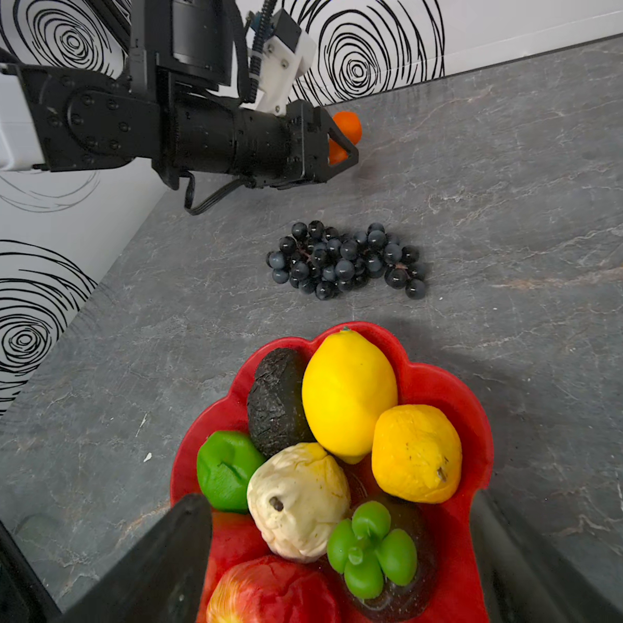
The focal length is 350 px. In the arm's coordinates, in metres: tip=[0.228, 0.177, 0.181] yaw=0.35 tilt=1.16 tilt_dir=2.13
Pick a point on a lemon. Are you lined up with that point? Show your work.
Lemon: at (348, 383)
Going straight down, the gripper lands at: (452, 555)
Error right in the image ≈ -0.042 m
Error up in the image ≈ 0.087 m
Image right, in the arm's axes = (cos(yaw), sin(yaw)) = (cos(0.35), sin(0.35)) = (0.939, 0.343)
Image up, in the arm's axes = (-sin(yaw), cos(yaw)) = (-0.343, 0.939)
Move = error right × image right + error up × image up = -0.042 × (0.939, 0.343) + 0.087 × (-0.343, 0.939) = (-0.069, 0.067) m
New position = tip + move = (0.228, 0.177) + (-0.069, 0.067) = (0.159, 0.244) m
Length of the move = √((-0.069)² + 0.067²) = 0.096 m
Lined up (within 0.02 m)? 0.096 ≥ 0.02, so no
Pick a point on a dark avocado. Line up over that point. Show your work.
Dark avocado: at (279, 424)
Going straight down, the gripper lands at: (452, 555)
Error right in the image ≈ -0.105 m
Error up in the image ≈ 0.076 m
Image right, in the arm's axes = (cos(yaw), sin(yaw)) = (cos(0.35), sin(0.35)) = (0.939, 0.343)
Image up, in the arm's axes = (-sin(yaw), cos(yaw)) = (-0.343, 0.939)
Move = error right × image right + error up × image up = -0.105 × (0.939, 0.343) + 0.076 × (-0.343, 0.939) = (-0.125, 0.035) m
New position = tip + move = (0.228, 0.177) + (-0.125, 0.035) = (0.103, 0.212) m
Length of the move = √((-0.125)² + 0.035²) = 0.130 m
Lined up before moving (within 0.02 m)? 0.130 ≥ 0.02, so no
